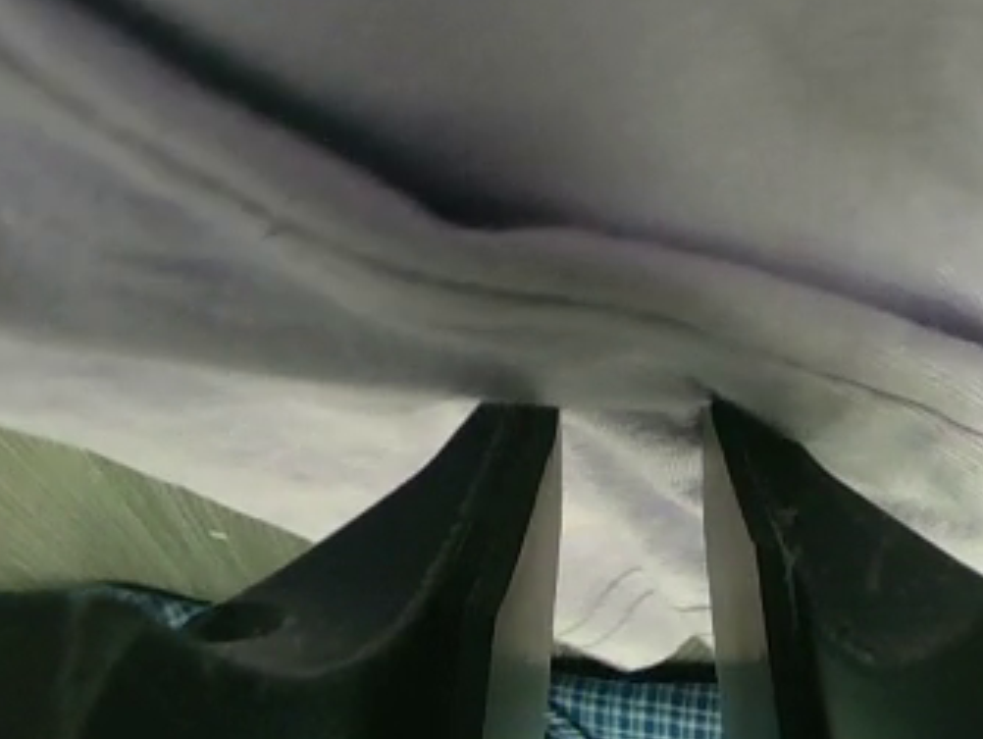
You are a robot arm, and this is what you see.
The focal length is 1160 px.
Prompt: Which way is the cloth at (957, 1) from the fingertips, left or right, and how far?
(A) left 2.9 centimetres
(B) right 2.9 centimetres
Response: B

